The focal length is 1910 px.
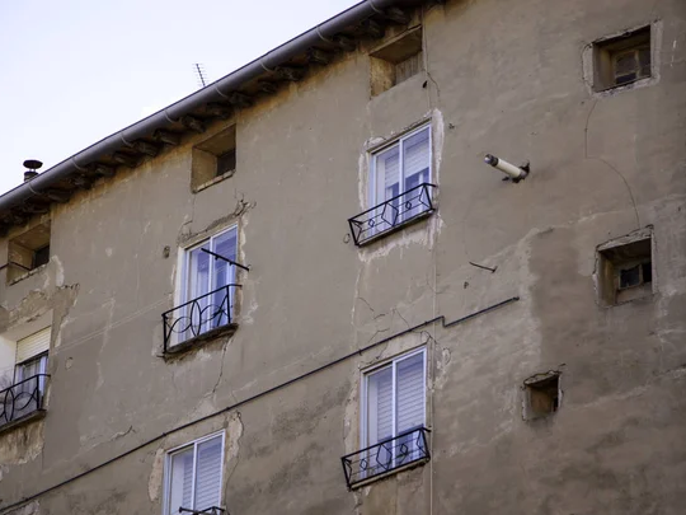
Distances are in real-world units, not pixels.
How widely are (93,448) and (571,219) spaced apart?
30.5ft

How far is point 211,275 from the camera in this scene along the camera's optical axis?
28424 millimetres

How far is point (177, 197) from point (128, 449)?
407 centimetres

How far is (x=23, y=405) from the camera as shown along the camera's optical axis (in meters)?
30.8

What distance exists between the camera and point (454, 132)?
25.4 metres

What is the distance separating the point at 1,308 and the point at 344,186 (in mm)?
8291

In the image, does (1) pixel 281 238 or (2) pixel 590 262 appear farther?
(1) pixel 281 238

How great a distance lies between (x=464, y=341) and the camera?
940 inches

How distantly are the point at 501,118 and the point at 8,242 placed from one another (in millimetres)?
11265

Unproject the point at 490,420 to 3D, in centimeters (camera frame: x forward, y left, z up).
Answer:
(2309, -179, -197)

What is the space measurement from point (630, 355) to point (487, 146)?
4.05 m

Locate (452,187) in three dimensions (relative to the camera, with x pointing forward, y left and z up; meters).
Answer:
(25.01, -1.44, 0.92)

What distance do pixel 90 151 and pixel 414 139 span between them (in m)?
6.75

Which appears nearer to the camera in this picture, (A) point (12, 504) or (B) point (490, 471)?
(B) point (490, 471)

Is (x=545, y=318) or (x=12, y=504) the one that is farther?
(x=12, y=504)

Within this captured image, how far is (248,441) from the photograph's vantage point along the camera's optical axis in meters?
26.4

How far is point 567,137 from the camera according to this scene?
23849mm

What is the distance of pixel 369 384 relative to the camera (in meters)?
25.1

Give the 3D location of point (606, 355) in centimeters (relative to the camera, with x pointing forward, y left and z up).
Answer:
(2223, -307, -114)

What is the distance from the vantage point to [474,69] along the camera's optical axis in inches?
1006

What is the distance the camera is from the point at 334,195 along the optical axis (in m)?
26.8
